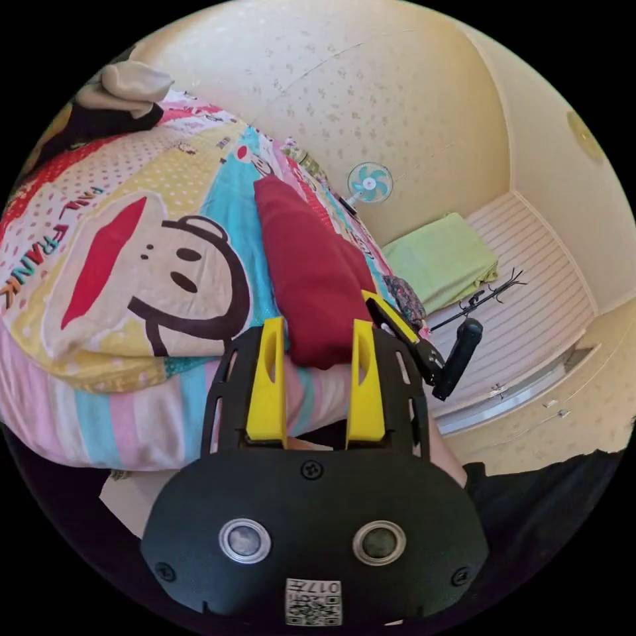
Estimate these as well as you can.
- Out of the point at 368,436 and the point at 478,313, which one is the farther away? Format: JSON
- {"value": "point at 478,313"}
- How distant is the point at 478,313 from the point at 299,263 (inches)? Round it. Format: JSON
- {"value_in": 113}
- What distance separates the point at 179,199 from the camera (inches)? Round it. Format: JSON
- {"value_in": 7}
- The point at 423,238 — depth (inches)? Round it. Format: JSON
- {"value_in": 87}
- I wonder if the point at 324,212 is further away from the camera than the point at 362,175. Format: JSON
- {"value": false}
